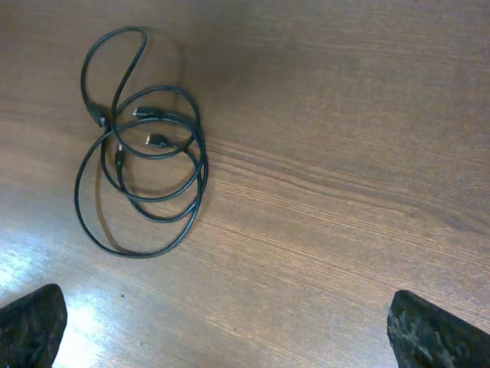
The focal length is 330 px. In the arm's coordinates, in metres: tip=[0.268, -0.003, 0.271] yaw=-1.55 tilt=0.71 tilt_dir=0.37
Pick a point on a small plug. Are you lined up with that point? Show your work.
Small plug: pixel (156, 139)
Spot straight below the gripper: (306, 272)
Offset right in the picture ≈ -0.188 m
Offset up in the picture ≈ 0.172 m
Picture right, in the arm's axes = (cos(yaw), sin(yaw)) = (cos(-1.55), sin(-1.55)) = (0.021, -1.000)
Picture up, in the arm's axes = (-sin(yaw), cos(yaw)) = (1.000, 0.021)
Move = offset right × picture right + offset up × picture up = -0.188 × (0.021, -1.000) + 0.172 × (1.000, 0.021) = (0.168, 0.192) m
New position = tip + move = (0.268, -0.003) + (0.168, 0.192) = (0.436, 0.189) m
Distance to move = √(0.168² + 0.192²) = 0.255 m
Lined up (within 0.02 m)? 0.255 ≥ 0.02, so no
